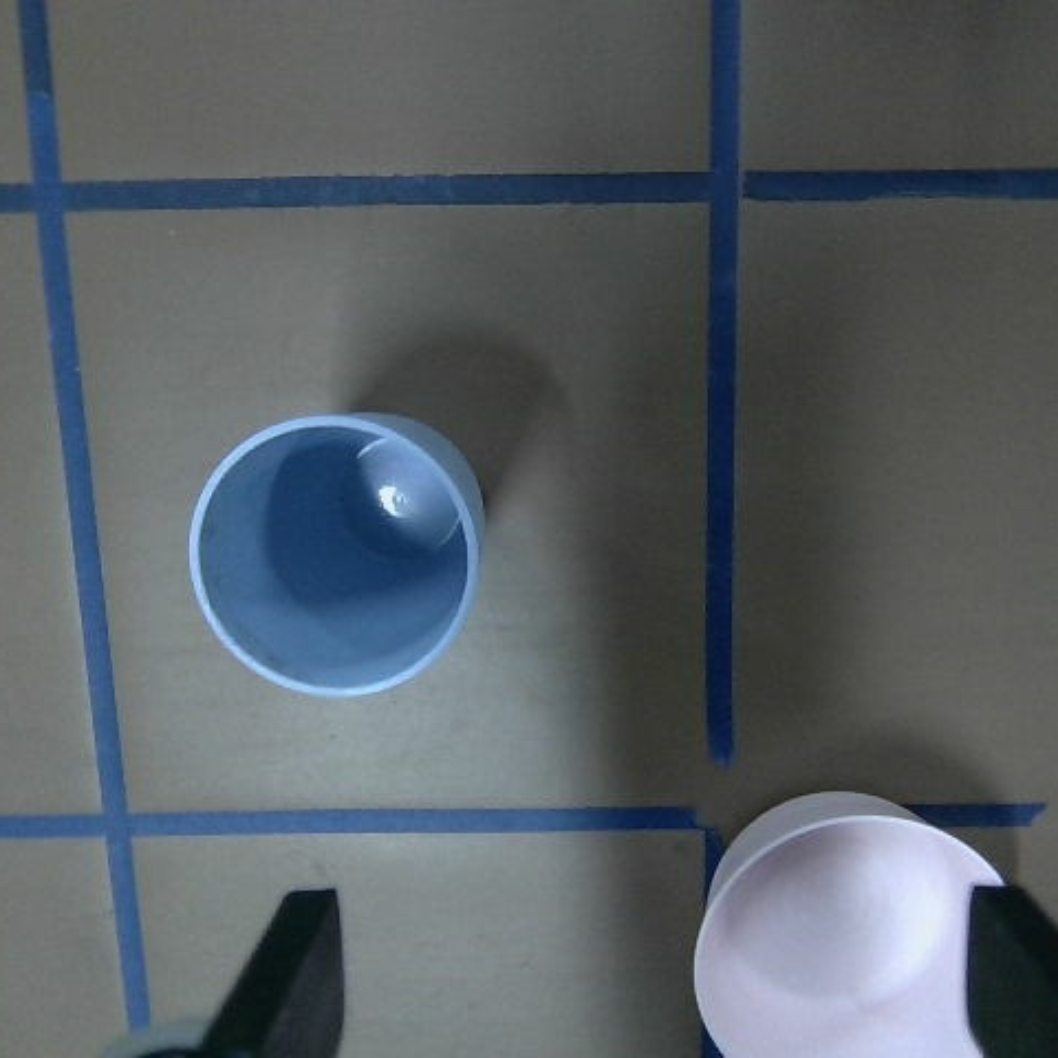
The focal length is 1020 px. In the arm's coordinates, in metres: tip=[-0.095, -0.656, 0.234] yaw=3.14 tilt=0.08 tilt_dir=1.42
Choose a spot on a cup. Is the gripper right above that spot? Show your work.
Cup: pixel (340, 523)
Going straight down, the gripper lands at: (619, 572)
Gap right in the image ~ -0.103 m
Gap up in the image ~ 0.020 m
Image right, in the arm's axes = (cos(yaw), sin(yaw)) = (cos(3.14), sin(3.14)) = (-1.000, 0.002)
Image up, in the arm's axes = (-sin(yaw), cos(yaw)) = (-0.002, -1.000)
Move = gap right * image right + gap up * image up = -0.103 * (-1.000, 0.002) + 0.020 * (-0.002, -1.000) = (0.103, -0.020) m
Goal = tip + move = (-0.095, -0.656) + (0.103, -0.020) = (0.008, -0.676) m
Distance to move = sqrt(0.103**2 + (-0.020)**2) = 0.105 m
Lined up (within 0.02 m)? 0.105 >= 0.02, so no
